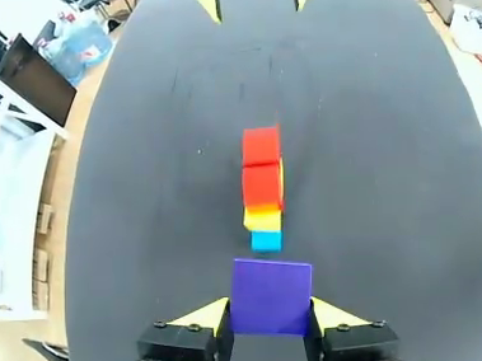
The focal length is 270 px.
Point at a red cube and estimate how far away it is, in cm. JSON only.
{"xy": [260, 143], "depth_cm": 22.1}
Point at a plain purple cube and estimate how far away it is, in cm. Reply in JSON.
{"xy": [271, 292], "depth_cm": 9.4}
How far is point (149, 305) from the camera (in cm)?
30.7
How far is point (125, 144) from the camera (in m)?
0.377
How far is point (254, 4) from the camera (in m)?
0.440
